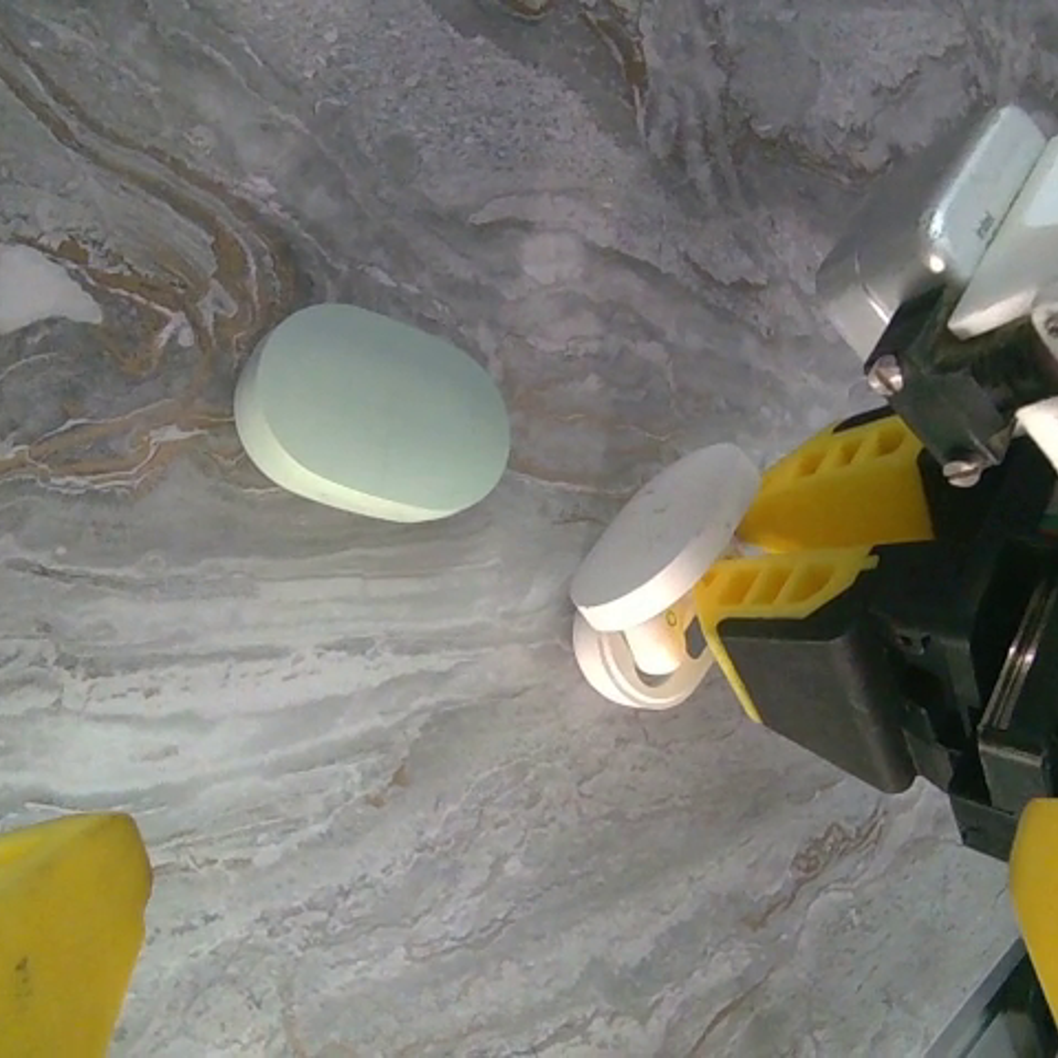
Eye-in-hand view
Would a 3 cm slot accommodate the mint-green pebble-shaped case widthwise? (yes/no) No
